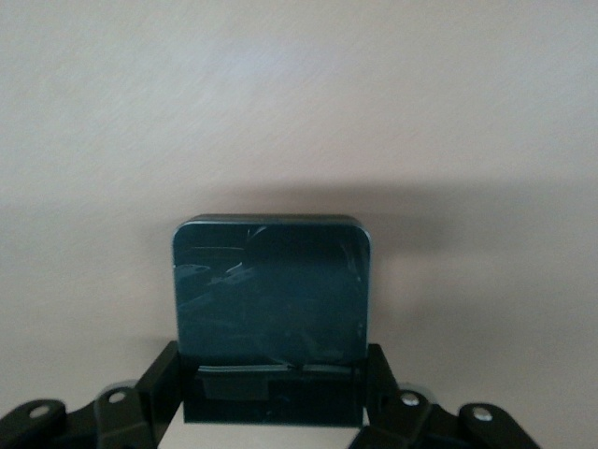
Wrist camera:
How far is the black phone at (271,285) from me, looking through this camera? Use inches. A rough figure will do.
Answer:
5 in
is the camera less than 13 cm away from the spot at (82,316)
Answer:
no
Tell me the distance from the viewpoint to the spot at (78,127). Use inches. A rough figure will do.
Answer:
6 in
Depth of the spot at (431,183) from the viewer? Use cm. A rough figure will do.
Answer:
15 cm
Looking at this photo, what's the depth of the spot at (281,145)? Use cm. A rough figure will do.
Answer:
15 cm
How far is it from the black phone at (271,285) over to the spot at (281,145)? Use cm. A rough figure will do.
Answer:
6 cm
